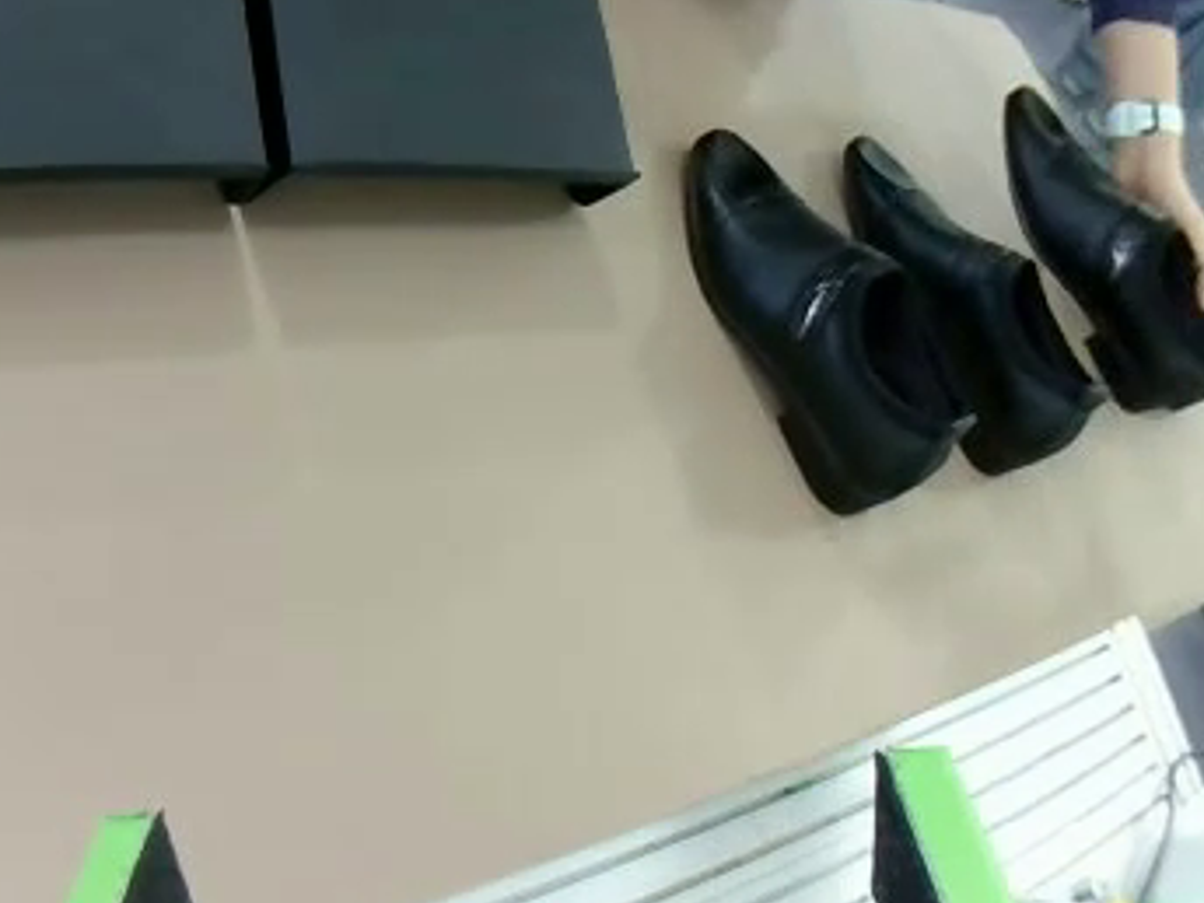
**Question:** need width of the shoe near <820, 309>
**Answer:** Just about 4.1 inches.

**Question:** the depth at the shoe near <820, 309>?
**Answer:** Looks like 28.5 inches.

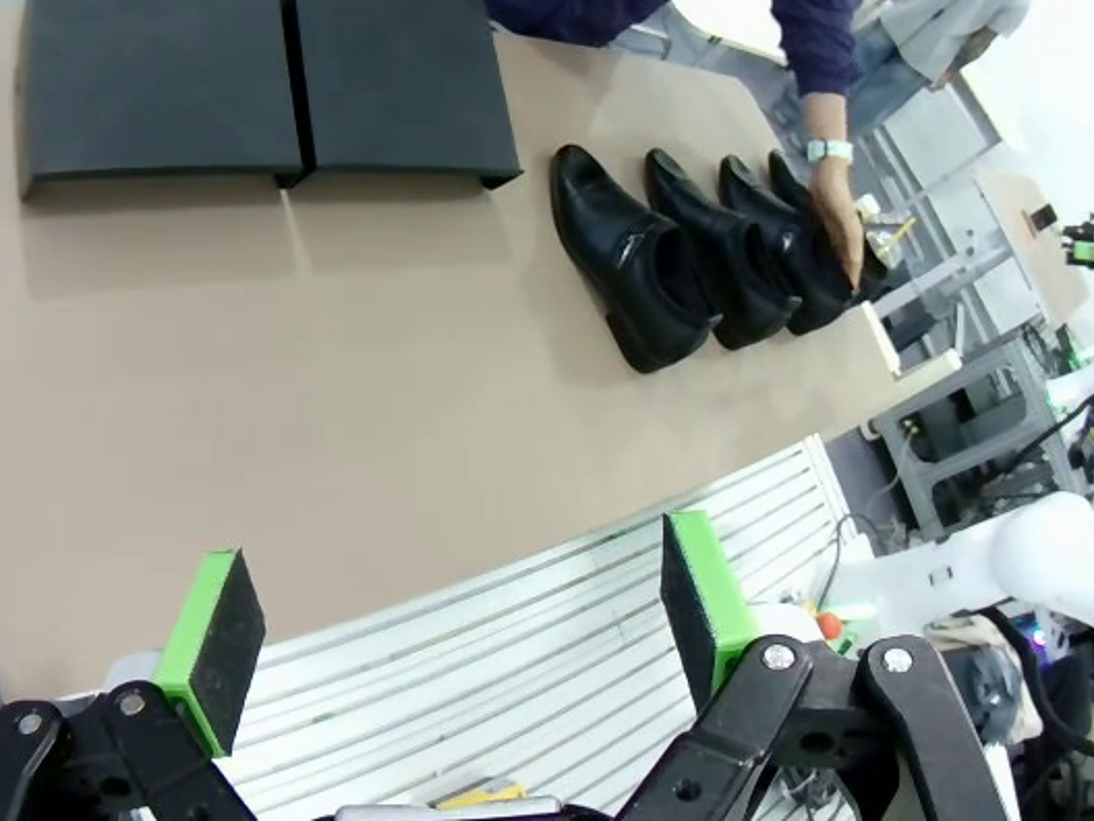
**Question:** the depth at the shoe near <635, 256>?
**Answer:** Looks like 28.3 inches.

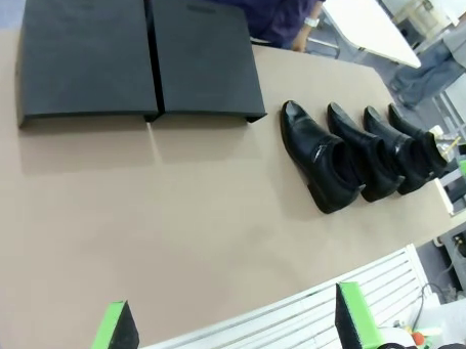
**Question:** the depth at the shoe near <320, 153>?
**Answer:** Looks like 28.4 inches.

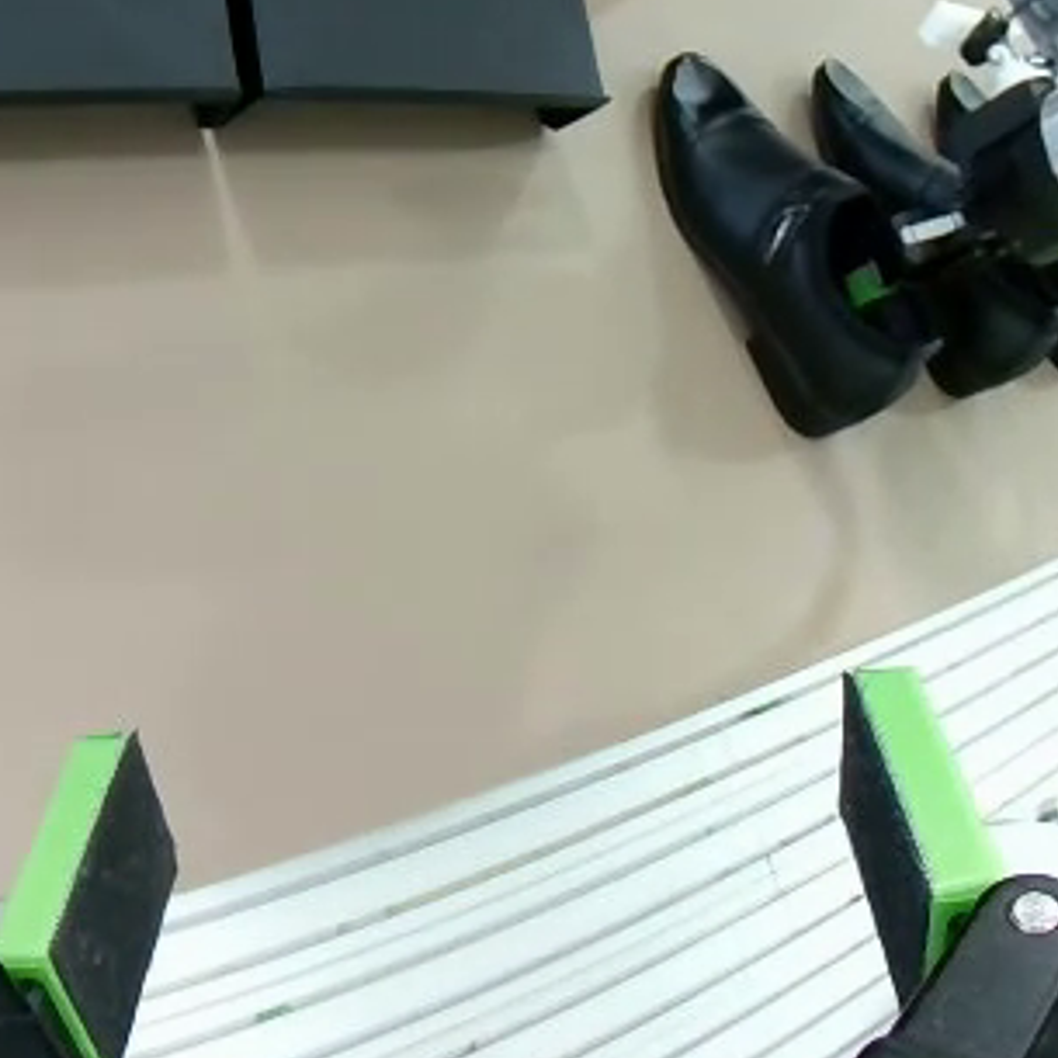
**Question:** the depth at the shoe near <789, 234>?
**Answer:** Looks like 28.4 inches.

